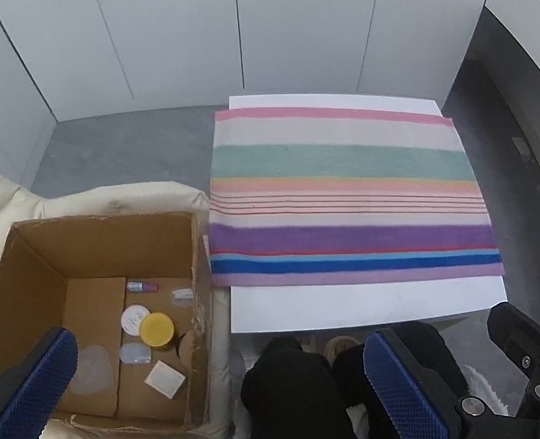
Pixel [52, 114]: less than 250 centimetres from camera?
Yes.
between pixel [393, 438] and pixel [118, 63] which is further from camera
Pixel [118, 63].
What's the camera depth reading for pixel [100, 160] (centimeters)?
127 centimetres.
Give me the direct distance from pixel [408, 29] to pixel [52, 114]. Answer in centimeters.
157 centimetres.
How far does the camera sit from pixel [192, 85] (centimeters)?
131 centimetres.
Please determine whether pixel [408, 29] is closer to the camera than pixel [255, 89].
Yes.
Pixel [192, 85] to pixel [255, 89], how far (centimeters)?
26 centimetres.
